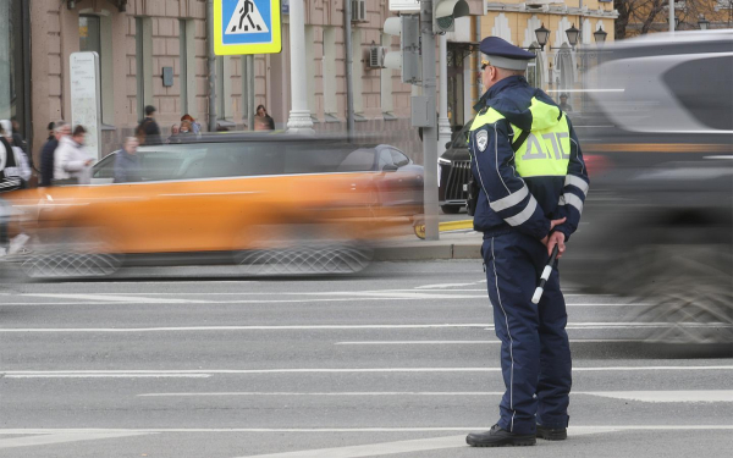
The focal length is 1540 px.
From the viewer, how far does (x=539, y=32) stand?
1757 inches

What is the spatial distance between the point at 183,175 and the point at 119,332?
4.68 m

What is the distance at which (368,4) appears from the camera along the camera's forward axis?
38.8 metres

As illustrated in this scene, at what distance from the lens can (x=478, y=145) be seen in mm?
6809

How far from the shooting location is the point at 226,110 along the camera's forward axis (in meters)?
32.7

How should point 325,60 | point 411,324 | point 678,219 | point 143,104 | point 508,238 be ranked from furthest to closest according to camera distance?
1. point 325,60
2. point 143,104
3. point 411,324
4. point 678,219
5. point 508,238

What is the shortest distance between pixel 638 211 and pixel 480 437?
3096 millimetres

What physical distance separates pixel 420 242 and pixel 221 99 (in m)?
14.2

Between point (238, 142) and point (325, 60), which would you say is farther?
point (325, 60)

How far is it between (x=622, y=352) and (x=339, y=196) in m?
6.05

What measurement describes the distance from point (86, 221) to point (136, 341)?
548 cm

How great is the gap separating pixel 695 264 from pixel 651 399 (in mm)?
1531

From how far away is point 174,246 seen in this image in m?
15.9

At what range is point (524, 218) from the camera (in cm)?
676

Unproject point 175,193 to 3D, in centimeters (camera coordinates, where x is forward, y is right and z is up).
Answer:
(1591, -197, 37)

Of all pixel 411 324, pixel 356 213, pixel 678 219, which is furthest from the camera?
pixel 356 213

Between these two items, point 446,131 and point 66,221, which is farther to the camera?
point 446,131

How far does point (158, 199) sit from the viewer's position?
628 inches

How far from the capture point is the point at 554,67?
50.2 m

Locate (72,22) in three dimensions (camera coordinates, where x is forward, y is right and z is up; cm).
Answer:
(2736, -521, 366)

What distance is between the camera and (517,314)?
6844mm

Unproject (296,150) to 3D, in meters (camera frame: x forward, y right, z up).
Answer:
(15.79, -0.72, 0.80)

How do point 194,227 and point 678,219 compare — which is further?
point 194,227
